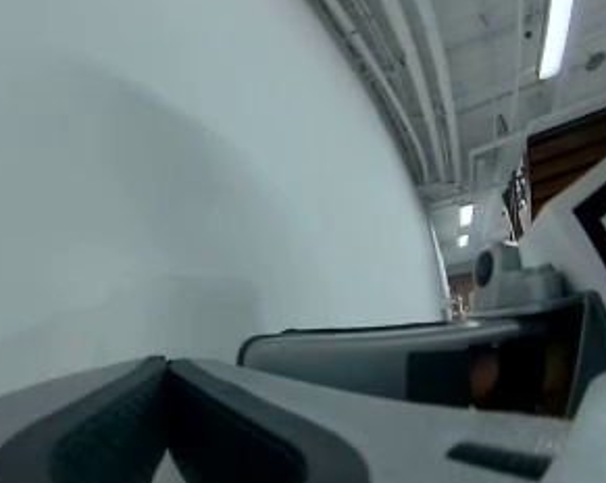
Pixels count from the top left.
deeper object, the spot at pixel 311,69 vs the spot at pixel 348,230 = spot at pixel 311,69
nearest pick (the spot at pixel 444,65, the spot at pixel 350,19) = spot at pixel 350,19
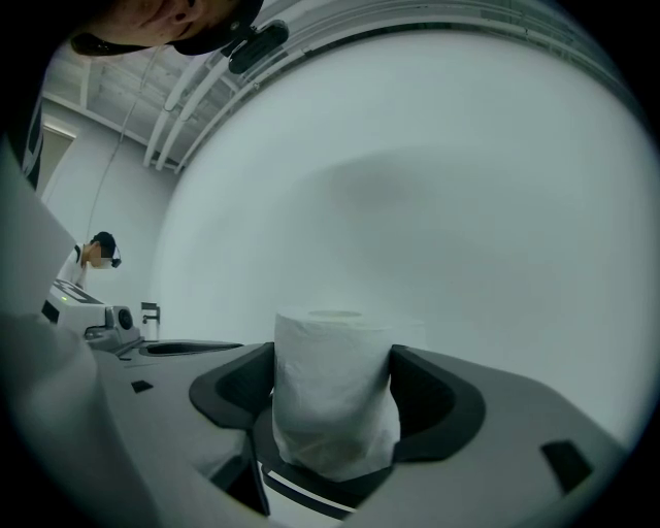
deeper object, the spot at pixel 265,257 vs the spot at pixel 337,372 = spot at pixel 265,257
nearest pick (the spot at pixel 200,232, the spot at pixel 345,176) = spot at pixel 345,176
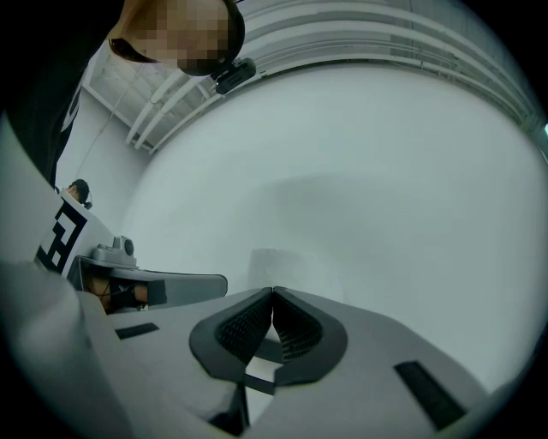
deeper object, the spot at pixel 168,154 vs the spot at pixel 234,192 = spot at pixel 168,154
nearest pick (the spot at pixel 208,183, the spot at pixel 319,145) = spot at pixel 319,145
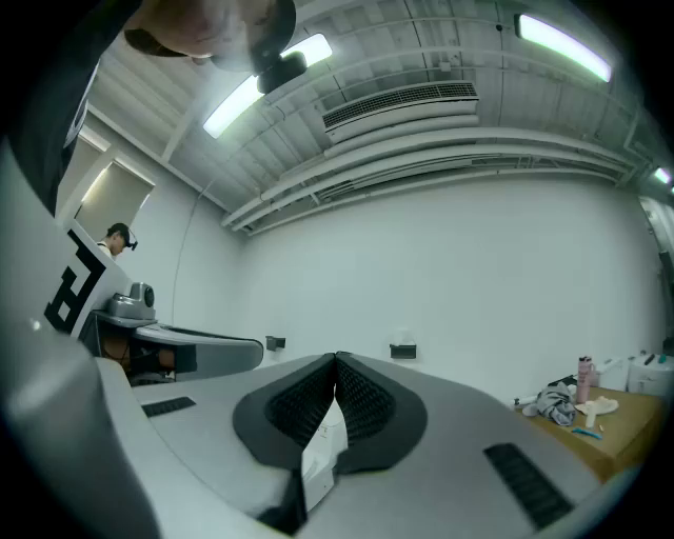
deeper object, the spot at pixel 205,210 vs the spot at pixel 340,122 = spot at pixel 205,210
nearest pick (the spot at pixel 328,295, the spot at pixel 310,253) = spot at pixel 328,295
